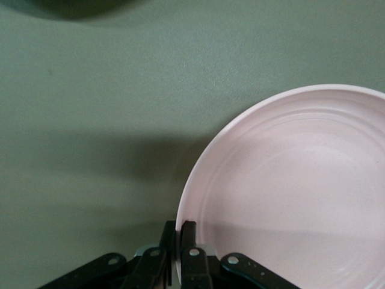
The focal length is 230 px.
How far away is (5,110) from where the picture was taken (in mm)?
163

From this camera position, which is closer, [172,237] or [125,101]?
[172,237]

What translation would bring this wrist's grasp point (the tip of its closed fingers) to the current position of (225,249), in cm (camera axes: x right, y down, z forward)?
(3.4, 1.4, 0.8)

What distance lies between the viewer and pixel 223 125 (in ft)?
0.55

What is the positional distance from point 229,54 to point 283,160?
0.271 feet

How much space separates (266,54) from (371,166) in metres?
0.11

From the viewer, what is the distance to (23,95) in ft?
0.53

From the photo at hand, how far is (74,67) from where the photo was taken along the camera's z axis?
15.9cm

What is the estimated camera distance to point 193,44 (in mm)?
159

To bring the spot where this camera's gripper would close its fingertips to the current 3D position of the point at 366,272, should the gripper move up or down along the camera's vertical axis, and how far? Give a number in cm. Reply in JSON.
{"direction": "down", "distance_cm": 3.2}

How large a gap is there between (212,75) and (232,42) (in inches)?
1.03

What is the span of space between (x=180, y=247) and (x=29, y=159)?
126 millimetres

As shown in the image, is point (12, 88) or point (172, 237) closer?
point (172, 237)

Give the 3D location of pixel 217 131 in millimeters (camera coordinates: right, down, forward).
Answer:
(16, -11, 167)

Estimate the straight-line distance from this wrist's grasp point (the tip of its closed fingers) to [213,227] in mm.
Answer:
25

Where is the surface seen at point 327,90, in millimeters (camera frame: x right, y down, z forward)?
(81, -34, 141)

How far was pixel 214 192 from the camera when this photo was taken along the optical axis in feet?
0.54

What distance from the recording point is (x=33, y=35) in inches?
6.15

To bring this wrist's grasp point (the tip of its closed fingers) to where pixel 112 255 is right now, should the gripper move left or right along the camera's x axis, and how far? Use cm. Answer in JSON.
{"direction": "left", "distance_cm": 2.9}

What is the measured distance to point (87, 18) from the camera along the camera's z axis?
6.12 inches

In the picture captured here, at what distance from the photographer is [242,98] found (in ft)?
0.54

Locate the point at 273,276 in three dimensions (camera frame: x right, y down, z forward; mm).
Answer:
(33, 55, 98)

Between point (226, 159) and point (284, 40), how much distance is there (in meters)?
0.09

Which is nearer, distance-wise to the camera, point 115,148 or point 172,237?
point 172,237

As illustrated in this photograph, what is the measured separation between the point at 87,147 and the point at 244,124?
0.365 ft
